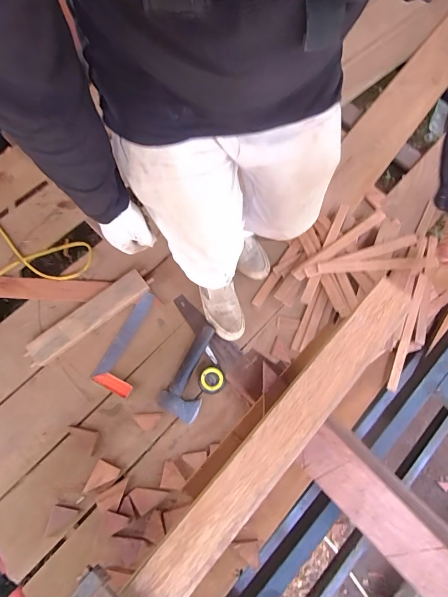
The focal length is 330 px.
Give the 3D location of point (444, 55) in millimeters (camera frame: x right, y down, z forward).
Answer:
(898, -990, 1316)

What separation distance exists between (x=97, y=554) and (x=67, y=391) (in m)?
0.411

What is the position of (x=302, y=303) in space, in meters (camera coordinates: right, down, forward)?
(0.250, 0.015, 1.055)

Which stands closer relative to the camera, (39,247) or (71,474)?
(71,474)

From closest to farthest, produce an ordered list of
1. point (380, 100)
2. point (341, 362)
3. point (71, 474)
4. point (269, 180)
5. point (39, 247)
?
point (341, 362)
point (269, 180)
point (71, 474)
point (39, 247)
point (380, 100)

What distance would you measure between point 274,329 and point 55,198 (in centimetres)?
88.1

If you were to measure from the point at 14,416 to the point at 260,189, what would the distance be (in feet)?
2.959

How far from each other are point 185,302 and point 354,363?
0.674 m

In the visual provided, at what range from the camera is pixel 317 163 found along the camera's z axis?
0.565 meters

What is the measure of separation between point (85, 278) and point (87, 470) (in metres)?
0.551

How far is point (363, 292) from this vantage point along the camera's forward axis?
0.986m

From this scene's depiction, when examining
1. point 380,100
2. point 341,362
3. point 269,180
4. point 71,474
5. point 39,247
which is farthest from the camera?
point 380,100

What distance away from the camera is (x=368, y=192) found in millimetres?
1204

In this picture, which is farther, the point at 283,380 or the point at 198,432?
the point at 198,432

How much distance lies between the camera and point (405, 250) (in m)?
1.108

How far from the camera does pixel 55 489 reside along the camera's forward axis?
34.64 inches

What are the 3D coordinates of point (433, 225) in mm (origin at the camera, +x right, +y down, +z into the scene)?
(727, -254, 1132)

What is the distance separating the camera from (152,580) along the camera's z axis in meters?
0.399

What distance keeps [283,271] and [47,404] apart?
80.3 centimetres

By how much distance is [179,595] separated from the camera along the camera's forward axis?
393 mm

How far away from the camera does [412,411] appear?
0.603m

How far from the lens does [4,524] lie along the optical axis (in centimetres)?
85.5

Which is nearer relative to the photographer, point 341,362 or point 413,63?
point 341,362
